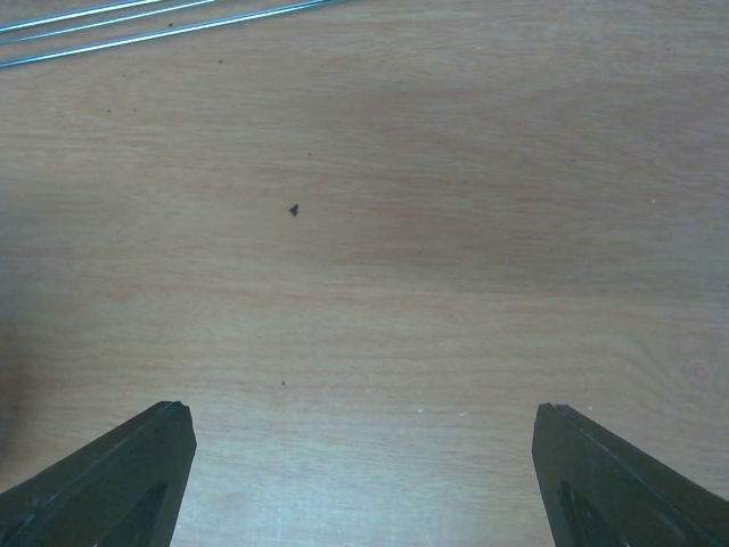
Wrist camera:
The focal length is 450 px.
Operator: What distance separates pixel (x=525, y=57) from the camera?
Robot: Around 0.219 meters.
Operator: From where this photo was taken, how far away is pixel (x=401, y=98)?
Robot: It's 0.223 meters away.
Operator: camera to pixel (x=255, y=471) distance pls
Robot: Roughly 0.213 meters.
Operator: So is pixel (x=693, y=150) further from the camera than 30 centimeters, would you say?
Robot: no
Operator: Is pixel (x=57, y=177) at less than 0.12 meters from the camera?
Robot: no
